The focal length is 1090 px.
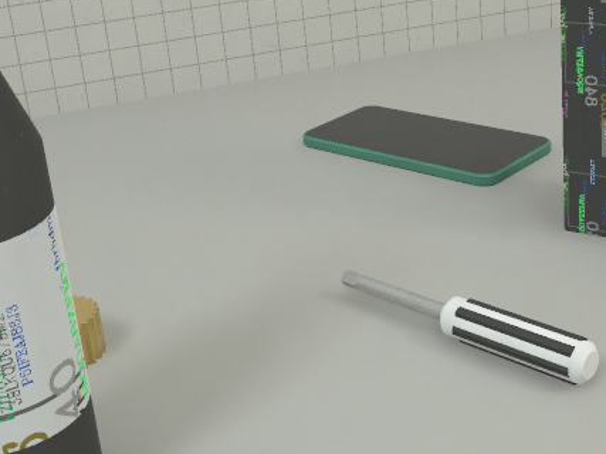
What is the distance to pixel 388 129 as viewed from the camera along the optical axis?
0.74 m

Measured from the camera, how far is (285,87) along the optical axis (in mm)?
887

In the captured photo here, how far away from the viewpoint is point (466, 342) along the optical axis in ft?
1.60

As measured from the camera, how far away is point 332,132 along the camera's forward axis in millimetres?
747

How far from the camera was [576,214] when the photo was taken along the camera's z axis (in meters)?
0.58

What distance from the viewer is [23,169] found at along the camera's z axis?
356 mm

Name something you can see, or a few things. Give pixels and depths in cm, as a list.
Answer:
- screwdriver (496, 331): 47.0 cm
- phone (429, 145): 70.6 cm

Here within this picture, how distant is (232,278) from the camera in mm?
576
